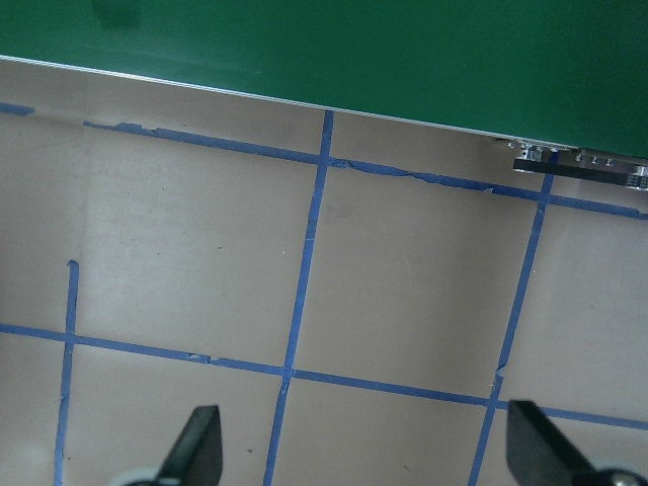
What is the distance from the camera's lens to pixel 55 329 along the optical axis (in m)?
0.527

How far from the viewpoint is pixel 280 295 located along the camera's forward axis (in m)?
0.521

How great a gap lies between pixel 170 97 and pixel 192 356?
283 millimetres

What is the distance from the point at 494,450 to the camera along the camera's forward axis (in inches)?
21.88

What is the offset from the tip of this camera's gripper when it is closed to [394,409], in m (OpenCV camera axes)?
(0.067, 0.135, 0.386)

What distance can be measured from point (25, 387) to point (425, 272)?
47.5 cm

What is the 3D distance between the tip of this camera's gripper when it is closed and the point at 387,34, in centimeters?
34.2

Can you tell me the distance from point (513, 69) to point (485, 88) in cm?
2.9

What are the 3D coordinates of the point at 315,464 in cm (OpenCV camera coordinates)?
(-1.3, 26.3, 55.9)

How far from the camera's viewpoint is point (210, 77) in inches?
16.04

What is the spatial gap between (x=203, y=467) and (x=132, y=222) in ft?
1.401

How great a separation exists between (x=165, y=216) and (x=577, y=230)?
444mm

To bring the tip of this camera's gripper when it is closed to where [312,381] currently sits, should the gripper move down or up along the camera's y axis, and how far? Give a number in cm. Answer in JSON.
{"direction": "down", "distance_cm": 10.1}

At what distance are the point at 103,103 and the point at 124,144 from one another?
0.146ft

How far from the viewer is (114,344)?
531 mm

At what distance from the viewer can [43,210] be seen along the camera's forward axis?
1.647ft

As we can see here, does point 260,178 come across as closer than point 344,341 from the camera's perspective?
Yes

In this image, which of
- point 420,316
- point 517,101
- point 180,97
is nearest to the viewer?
point 517,101

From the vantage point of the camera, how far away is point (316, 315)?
525 millimetres

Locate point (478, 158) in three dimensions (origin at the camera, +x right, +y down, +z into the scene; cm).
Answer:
(15.9, -8.9, 49.4)

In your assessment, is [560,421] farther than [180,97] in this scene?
Yes

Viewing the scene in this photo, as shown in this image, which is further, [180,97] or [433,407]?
[433,407]

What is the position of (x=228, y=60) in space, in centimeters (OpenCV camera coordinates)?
(-8.4, -15.7, 40.5)

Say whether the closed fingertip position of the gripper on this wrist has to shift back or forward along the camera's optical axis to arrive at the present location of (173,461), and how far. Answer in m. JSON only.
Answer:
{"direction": "back", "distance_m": 0.048}

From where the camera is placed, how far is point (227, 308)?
1.716 ft

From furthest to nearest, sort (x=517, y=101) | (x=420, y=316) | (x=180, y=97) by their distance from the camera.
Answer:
1. (x=420, y=316)
2. (x=180, y=97)
3. (x=517, y=101)

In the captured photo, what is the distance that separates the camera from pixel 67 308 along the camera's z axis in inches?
20.56
